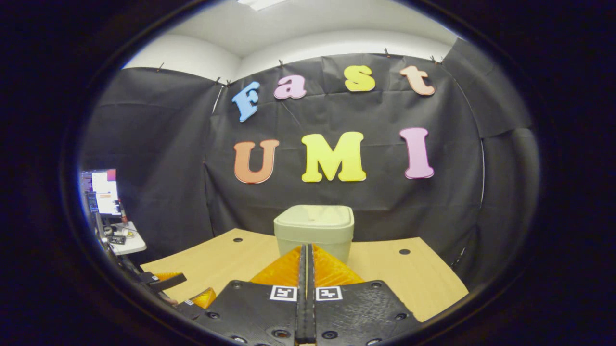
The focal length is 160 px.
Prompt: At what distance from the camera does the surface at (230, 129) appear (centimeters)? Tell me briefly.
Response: The estimated depth of the surface at (230, 129) from the camera is 94.3 centimeters.

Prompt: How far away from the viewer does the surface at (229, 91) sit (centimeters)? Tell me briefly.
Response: In camera coordinates, the surface at (229, 91) has a depth of 100.9 centimeters.

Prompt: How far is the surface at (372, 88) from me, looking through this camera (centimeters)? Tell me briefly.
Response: Seen from the camera, the surface at (372, 88) lies at a depth of 70.8 centimeters.

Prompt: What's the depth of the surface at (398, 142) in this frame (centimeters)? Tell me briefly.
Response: Relative to the camera, the surface at (398, 142) sits at a depth of 68.0 centimeters.

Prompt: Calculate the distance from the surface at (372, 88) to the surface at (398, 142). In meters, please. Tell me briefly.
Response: Measured in 3D, the distance from the surface at (372, 88) to the surface at (398, 142) is 0.412 meters.

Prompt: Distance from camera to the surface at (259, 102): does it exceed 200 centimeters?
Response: No.

